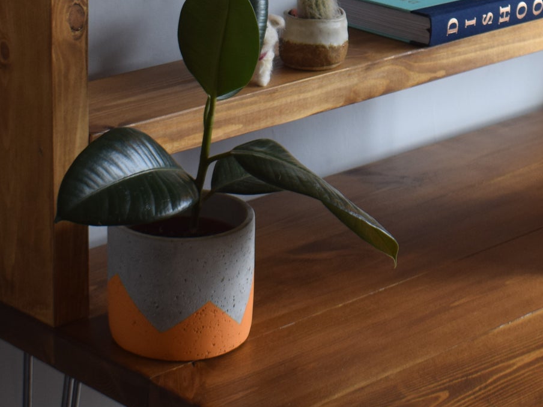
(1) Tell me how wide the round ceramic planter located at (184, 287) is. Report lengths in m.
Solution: 0.16 m.
